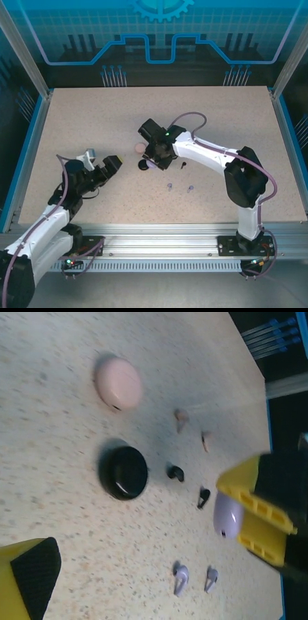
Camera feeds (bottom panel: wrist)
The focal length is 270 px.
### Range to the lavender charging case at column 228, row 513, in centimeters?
19.7 centimeters

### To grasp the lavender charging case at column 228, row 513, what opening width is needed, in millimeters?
23 millimeters

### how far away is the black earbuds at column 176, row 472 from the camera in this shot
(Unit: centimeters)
31.4 centimeters

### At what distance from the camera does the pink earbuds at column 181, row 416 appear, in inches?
13.8 inches

